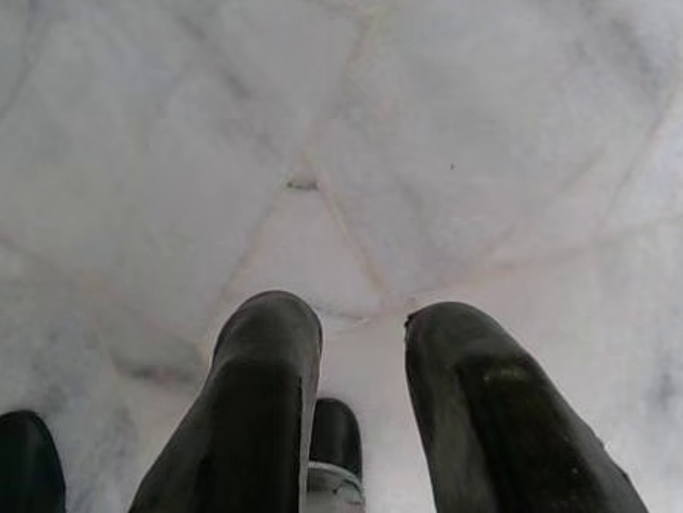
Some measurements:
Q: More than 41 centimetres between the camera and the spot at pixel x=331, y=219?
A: yes
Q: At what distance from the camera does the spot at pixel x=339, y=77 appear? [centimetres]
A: ~66.1 centimetres
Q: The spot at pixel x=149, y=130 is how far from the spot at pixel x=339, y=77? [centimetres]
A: ~20.9 centimetres
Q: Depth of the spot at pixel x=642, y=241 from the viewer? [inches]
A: ~24.9 inches
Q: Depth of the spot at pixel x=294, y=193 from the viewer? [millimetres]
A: ~655 millimetres
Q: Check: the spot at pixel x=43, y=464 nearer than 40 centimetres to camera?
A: no
